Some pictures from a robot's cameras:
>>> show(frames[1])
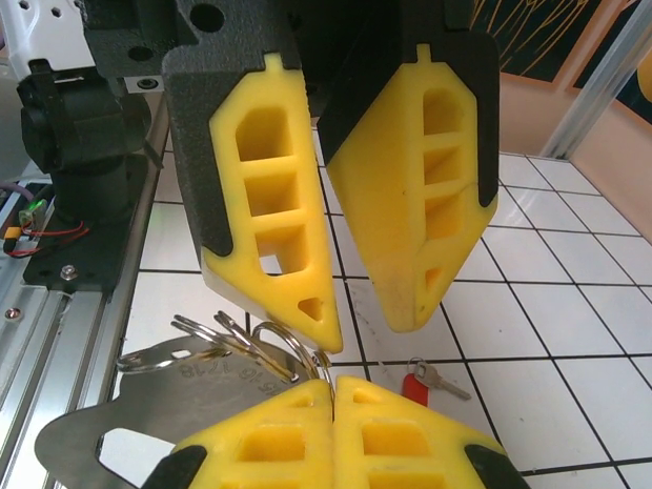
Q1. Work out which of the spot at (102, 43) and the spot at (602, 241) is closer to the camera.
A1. the spot at (102, 43)

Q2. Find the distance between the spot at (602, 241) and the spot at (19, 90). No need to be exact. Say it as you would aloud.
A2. seventy centimetres

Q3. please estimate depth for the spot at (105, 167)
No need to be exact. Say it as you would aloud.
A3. thirty-five centimetres

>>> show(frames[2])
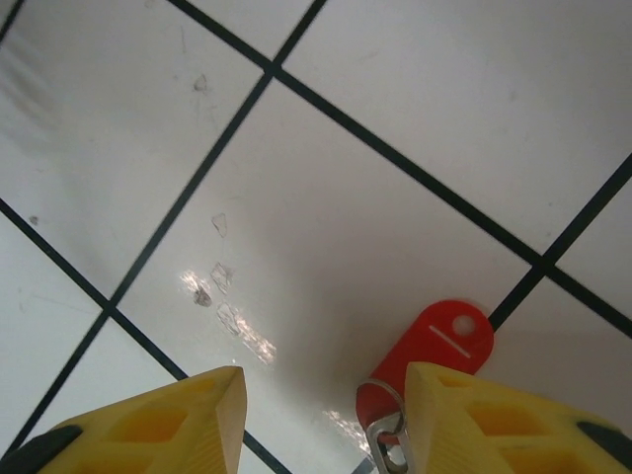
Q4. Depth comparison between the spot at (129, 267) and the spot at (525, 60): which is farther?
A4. the spot at (129, 267)

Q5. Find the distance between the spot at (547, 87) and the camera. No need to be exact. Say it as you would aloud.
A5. eleven centimetres

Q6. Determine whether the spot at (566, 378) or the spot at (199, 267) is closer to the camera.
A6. the spot at (566, 378)

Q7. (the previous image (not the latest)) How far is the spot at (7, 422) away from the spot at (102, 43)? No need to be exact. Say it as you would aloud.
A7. twenty-nine centimetres

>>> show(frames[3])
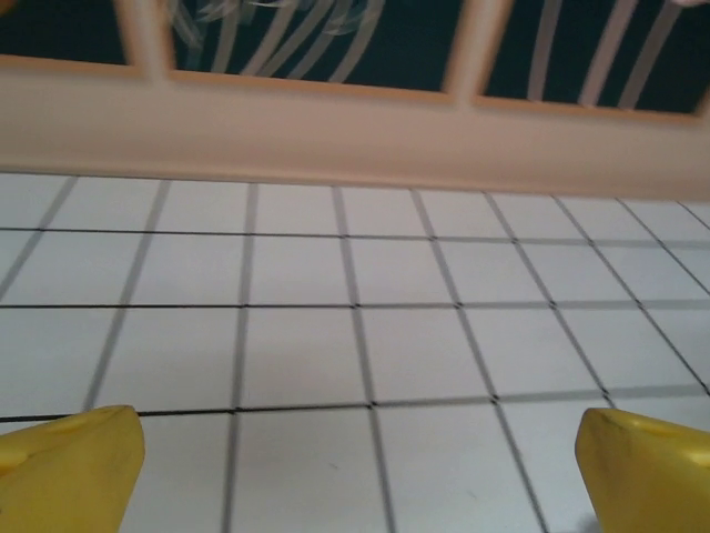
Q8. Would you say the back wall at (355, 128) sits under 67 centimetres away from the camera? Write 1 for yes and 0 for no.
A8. 1

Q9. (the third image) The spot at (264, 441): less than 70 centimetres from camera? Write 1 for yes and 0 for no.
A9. 1

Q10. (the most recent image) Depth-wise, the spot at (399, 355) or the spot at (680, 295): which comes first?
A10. the spot at (399, 355)

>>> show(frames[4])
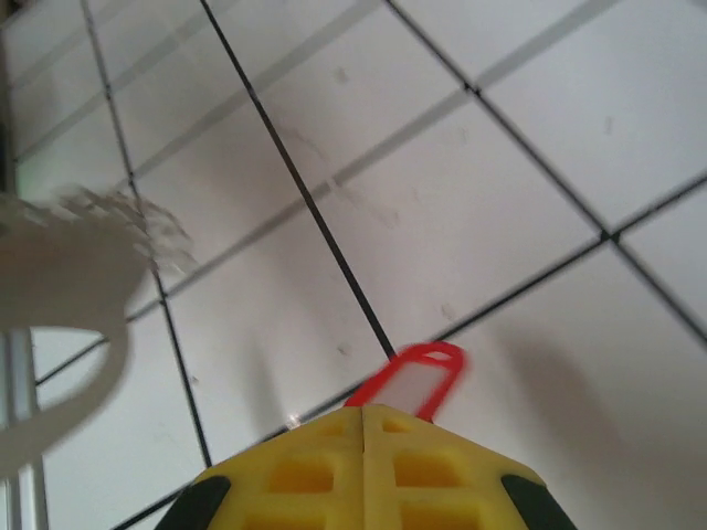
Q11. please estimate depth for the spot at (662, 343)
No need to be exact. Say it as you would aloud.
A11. fifteen centimetres

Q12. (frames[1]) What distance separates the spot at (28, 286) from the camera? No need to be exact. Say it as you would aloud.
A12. thirty-four centimetres

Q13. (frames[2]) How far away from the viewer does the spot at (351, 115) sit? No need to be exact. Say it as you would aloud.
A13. twelve centimetres

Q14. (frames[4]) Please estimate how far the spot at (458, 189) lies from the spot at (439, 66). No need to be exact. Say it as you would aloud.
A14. eight centimetres

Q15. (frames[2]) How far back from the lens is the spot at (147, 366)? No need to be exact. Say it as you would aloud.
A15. fourteen centimetres

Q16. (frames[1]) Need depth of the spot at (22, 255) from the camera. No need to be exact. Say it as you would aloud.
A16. thirty-five centimetres

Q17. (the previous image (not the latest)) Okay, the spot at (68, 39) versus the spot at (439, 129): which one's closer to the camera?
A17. the spot at (68, 39)

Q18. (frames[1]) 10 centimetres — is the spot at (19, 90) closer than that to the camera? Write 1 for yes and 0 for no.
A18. 0

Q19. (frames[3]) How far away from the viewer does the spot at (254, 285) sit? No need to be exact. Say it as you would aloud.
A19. forty-one centimetres

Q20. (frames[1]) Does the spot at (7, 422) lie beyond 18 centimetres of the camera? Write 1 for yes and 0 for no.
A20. 1

